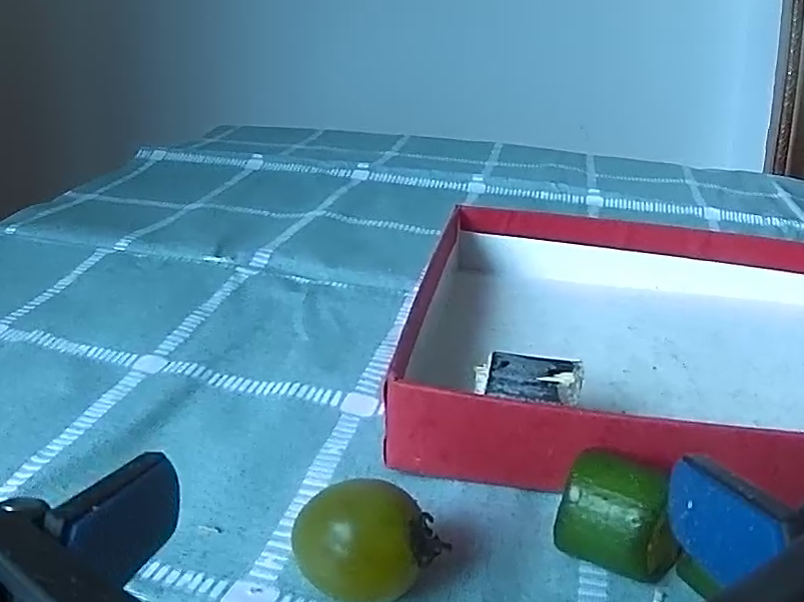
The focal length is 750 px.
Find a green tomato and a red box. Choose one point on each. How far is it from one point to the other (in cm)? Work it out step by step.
Green tomato: pixel (359, 541), depth: about 17.1 cm
Red box: pixel (738, 337), depth: about 33.3 cm
Gap across the image: about 16.8 cm
Depth gap = 33.3 - 17.1 = 16.2 cm
Straight-line distance = sqrt(gap across the image^2 + depth gap^2) = sqrt(16.8^2 + 16.2^2) = 23.3 cm
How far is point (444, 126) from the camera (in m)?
0.91
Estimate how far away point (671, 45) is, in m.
0.89
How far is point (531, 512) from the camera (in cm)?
21.9
